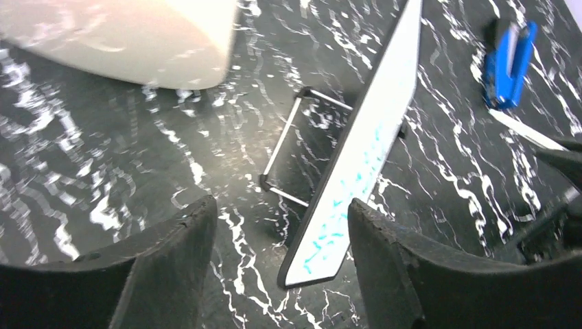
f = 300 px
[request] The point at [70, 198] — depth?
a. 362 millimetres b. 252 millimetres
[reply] a
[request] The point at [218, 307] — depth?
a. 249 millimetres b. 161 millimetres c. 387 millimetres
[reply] c
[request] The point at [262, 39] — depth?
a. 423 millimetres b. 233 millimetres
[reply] a
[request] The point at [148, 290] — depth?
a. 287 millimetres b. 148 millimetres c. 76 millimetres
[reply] c
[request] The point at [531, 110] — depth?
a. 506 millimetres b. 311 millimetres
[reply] a
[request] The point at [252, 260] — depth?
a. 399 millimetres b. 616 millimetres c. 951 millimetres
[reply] a
